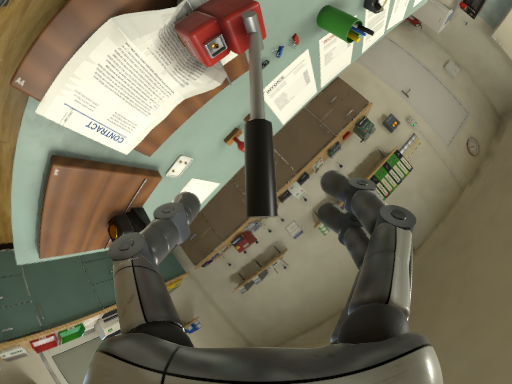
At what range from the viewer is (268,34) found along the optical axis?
13.89 inches

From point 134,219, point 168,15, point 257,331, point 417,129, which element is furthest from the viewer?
point 257,331

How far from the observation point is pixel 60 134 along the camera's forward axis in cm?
21.0

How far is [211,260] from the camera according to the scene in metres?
2.597

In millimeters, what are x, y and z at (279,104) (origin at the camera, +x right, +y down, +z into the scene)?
(82, -305, 647)

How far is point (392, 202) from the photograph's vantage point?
2.233 metres

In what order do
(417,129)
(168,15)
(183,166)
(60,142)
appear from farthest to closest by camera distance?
(417,129)
(183,166)
(60,142)
(168,15)

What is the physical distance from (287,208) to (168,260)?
173.8 cm

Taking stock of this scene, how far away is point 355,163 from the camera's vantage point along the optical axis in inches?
95.24

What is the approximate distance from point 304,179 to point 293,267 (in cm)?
130.8

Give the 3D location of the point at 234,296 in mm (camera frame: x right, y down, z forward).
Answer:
(-350, 1700, 2928)

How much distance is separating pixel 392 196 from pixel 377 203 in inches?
109.92

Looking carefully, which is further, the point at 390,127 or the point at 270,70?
the point at 390,127

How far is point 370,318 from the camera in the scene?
3.3cm

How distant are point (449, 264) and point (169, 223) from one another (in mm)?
2445

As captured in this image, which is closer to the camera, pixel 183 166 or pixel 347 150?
pixel 183 166

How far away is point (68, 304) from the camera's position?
2.989ft

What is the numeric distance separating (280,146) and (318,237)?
1316mm

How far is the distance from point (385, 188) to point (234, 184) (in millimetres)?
1810

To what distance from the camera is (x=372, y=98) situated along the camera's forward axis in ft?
7.635

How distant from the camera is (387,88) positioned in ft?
7.348

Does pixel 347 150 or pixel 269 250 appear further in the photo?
pixel 269 250

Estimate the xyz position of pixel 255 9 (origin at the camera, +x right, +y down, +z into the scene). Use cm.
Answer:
(-0.1, -22.7, 17.4)
